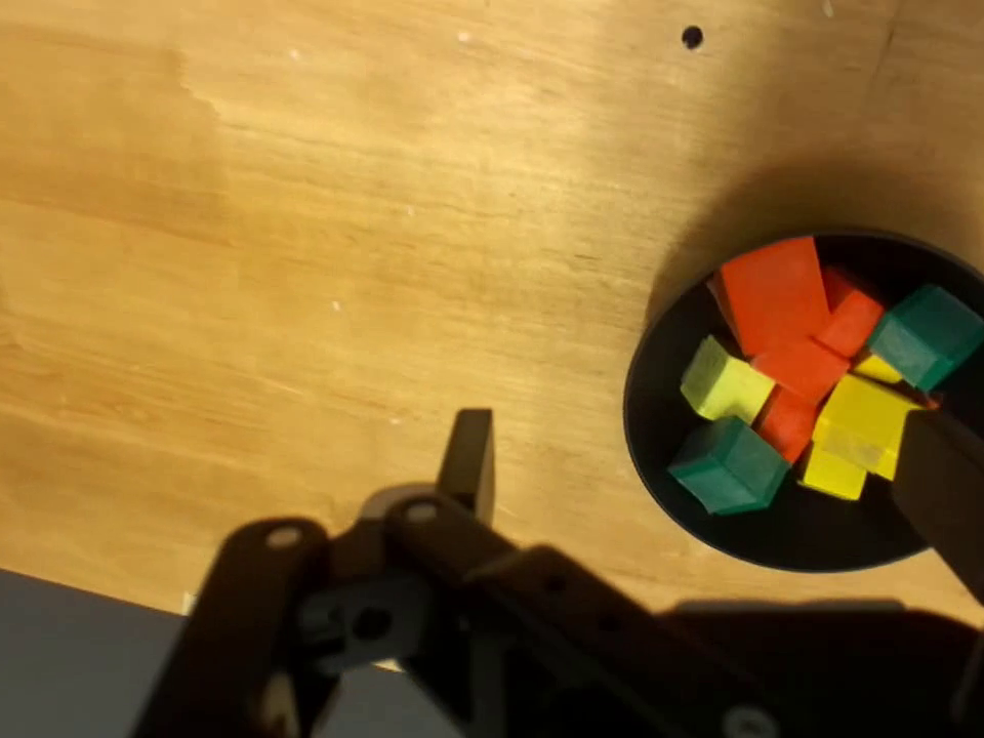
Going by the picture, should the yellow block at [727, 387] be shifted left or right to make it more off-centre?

right

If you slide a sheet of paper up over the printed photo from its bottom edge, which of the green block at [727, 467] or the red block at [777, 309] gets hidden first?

the green block

